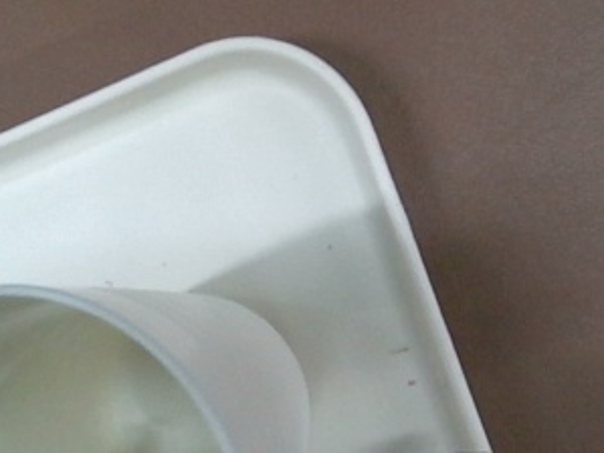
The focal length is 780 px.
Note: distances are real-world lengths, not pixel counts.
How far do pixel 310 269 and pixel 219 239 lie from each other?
2.5cm

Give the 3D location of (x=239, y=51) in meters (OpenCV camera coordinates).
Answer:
(-0.015, -0.043, 0.192)

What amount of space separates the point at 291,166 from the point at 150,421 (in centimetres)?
7.4

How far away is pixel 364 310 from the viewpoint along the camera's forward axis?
19.2 cm

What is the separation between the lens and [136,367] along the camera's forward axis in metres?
0.202

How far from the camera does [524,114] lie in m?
0.185

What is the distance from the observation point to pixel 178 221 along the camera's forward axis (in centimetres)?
20.3

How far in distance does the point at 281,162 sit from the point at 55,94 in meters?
0.067

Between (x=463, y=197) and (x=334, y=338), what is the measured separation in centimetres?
4.7

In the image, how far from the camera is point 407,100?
0.629 ft

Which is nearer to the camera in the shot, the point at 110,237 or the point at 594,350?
the point at 594,350

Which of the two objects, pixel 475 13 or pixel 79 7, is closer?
pixel 475 13

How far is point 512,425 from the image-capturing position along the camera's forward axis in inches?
7.39

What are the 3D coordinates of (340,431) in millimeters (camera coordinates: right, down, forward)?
(10, 51, 195)

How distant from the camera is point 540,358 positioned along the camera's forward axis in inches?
7.31

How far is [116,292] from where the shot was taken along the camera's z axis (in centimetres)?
15.6

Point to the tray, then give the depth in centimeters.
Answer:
(91,199), 20.9 centimeters
